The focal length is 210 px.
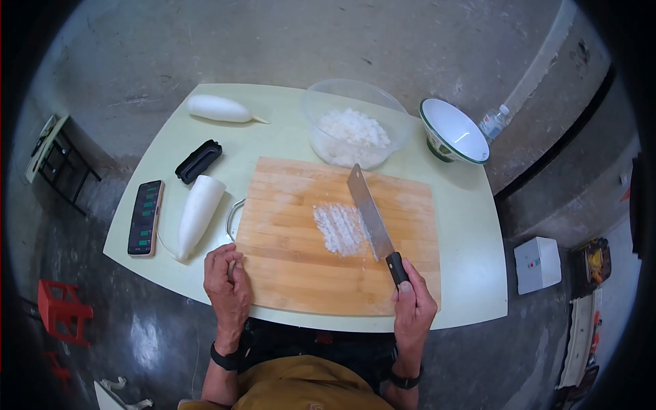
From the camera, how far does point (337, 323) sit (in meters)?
0.30

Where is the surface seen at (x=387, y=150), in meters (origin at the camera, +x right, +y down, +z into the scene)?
(0.137, -0.123, 0.443)

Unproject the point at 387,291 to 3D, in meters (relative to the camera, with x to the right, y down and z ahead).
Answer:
(0.101, 0.142, 0.318)

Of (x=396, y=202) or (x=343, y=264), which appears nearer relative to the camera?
(x=343, y=264)

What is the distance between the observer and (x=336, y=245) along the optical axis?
0.34 m

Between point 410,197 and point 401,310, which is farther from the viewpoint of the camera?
point 410,197

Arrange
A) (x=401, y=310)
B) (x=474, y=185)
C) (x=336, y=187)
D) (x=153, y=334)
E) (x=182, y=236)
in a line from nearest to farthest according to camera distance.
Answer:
(x=401, y=310)
(x=182, y=236)
(x=336, y=187)
(x=474, y=185)
(x=153, y=334)

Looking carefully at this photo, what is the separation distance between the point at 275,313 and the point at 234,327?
0.07m

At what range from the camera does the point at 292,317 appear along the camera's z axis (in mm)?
295

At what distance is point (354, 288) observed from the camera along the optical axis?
316 millimetres

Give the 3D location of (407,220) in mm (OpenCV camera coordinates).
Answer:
(157, 28, 387)

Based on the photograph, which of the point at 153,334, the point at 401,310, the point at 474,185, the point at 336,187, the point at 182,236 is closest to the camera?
the point at 401,310

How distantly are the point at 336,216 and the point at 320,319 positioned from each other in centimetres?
17.7

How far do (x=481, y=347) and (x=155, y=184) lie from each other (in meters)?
1.75

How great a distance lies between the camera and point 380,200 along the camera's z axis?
1.316 feet

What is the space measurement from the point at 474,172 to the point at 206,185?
0.68m

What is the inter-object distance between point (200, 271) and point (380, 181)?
0.38 meters

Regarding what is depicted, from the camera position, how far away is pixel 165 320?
0.74 m

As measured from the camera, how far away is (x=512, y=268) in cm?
116.1

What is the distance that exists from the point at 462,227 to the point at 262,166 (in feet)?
1.51

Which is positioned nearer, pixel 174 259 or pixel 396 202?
pixel 174 259

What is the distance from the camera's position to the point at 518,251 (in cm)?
123.6

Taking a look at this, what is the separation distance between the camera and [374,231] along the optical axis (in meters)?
0.33
